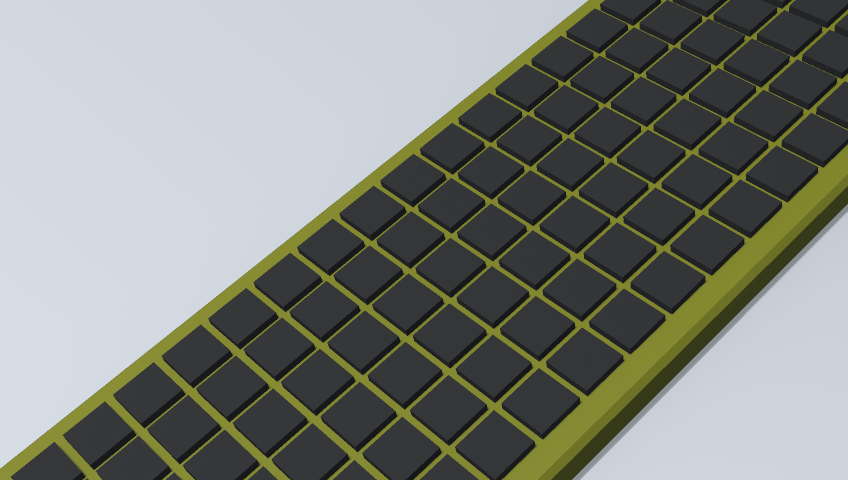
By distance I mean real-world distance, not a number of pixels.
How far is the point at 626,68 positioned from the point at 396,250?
11.3 centimetres

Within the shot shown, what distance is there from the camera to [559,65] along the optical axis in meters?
0.445

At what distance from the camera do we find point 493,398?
0.358 metres

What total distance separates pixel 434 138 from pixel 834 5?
0.498 ft

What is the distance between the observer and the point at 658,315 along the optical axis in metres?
0.366

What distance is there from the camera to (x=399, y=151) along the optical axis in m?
0.435

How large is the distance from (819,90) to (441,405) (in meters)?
0.171

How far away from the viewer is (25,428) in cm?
40.0

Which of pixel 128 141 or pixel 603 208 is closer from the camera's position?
pixel 603 208

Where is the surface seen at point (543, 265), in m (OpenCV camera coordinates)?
(0.037, 0.008, 0.386)

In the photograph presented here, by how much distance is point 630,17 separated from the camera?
17.94 inches

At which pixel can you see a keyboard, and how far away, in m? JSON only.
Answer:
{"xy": [505, 265], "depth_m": 0.389}

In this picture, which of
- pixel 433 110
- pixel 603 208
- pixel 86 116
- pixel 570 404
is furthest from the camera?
pixel 86 116

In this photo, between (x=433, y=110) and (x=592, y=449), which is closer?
(x=592, y=449)

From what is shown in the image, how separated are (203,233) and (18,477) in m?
0.114

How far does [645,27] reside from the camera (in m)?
0.452

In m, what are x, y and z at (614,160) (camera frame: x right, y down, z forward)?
(0.064, -0.027, 0.414)

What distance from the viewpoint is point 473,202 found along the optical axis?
1.341ft
